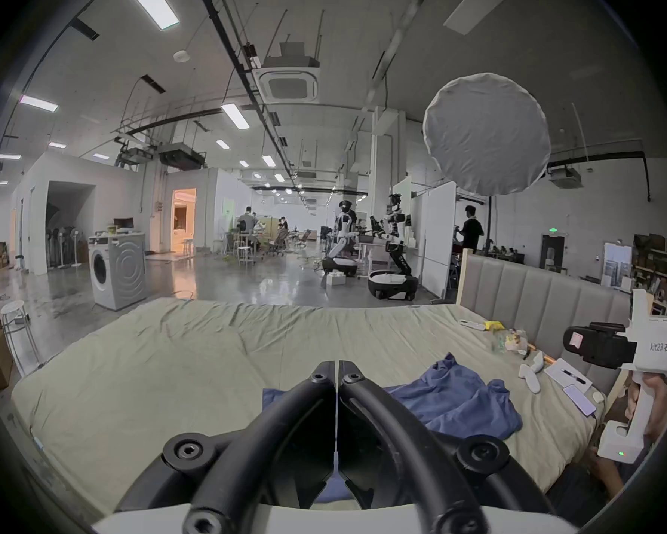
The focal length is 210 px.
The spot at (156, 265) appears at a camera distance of 420 cm.
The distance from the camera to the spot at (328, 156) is 739 cm.
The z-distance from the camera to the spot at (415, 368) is 62 cm.
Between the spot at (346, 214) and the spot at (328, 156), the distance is 446 cm.
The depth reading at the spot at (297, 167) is 747 cm.
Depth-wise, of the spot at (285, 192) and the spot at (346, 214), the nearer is the spot at (346, 214).
